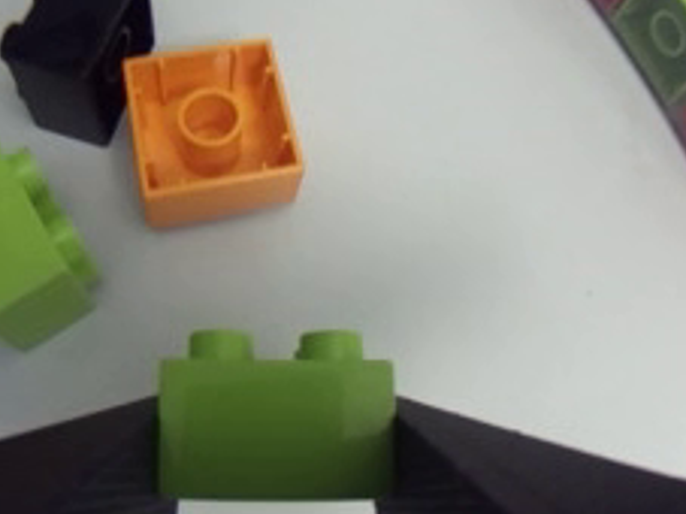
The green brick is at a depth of 8 centimetres.
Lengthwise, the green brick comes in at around 3 centimetres.
